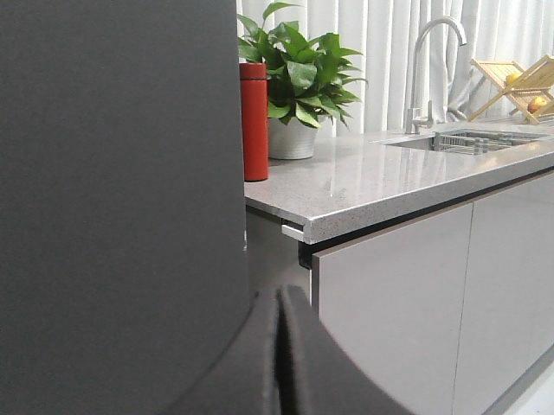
[request] When you look at this picture and think about how far things are from the camera, which would you say is nearer, the fridge door at 121,199 or the red bottle at 254,121?
[reply] The fridge door
[request] The wooden rack at 519,82 or the potted green plant at 299,82, farther from camera?
[reply] The wooden rack
[request] Of the surface at 344,361 and the surface at 177,69, which has the smaller depth?
[reply] The surface at 344,361
[request] What's the camera's distance to the surface at 348,278? In millimetres, please.
[reply] 723mm
[request] Work out which of the surface at 40,149 and the surface at 157,179 is closer to the camera.
[reply] The surface at 40,149
